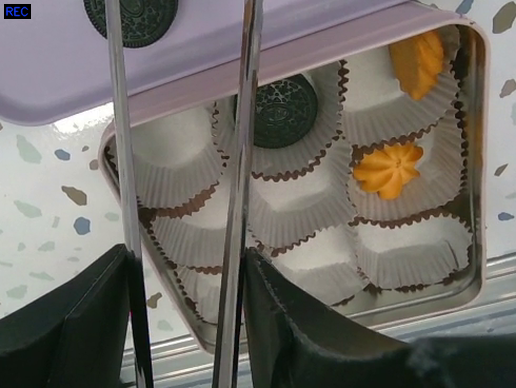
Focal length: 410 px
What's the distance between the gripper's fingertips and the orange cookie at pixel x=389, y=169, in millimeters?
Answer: 149 millimeters
